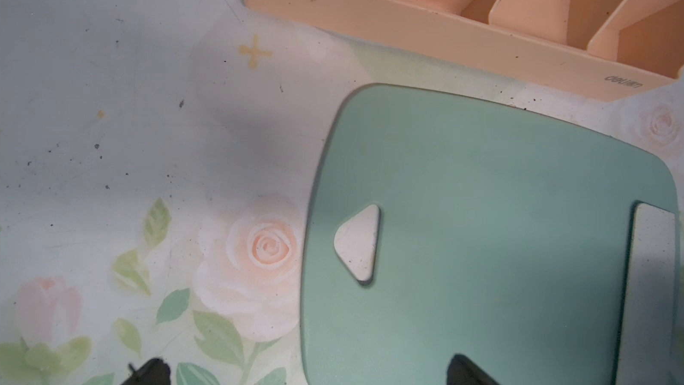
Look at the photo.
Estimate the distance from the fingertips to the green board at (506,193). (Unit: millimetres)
223 millimetres.
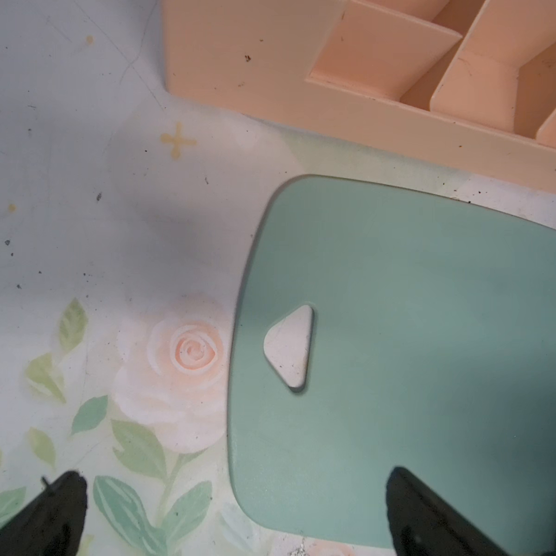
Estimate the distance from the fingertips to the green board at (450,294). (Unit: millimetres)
224 millimetres.
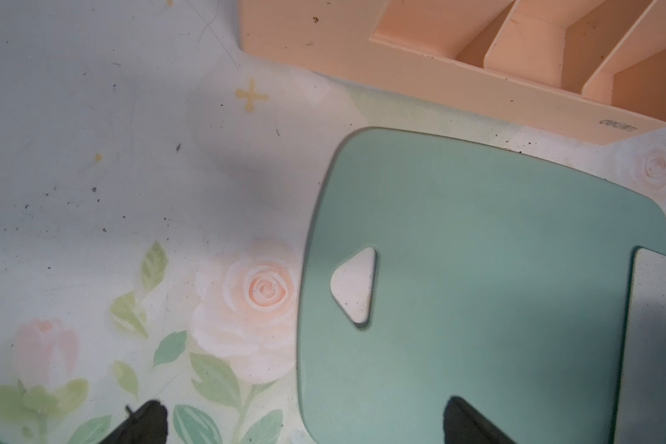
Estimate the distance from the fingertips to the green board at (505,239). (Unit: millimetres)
226 millimetres.
